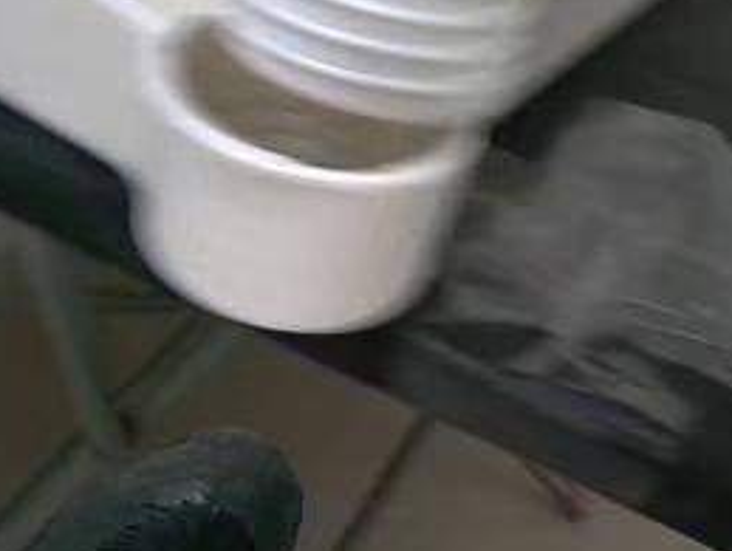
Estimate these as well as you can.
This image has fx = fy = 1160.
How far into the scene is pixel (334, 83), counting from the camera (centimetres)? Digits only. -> 19.6
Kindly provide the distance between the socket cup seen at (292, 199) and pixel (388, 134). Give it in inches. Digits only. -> 0.9
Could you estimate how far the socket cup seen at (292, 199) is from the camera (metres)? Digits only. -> 0.216
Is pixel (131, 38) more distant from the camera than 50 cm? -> no
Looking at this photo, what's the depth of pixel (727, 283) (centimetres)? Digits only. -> 27.9
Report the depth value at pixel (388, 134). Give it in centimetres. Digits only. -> 22.5
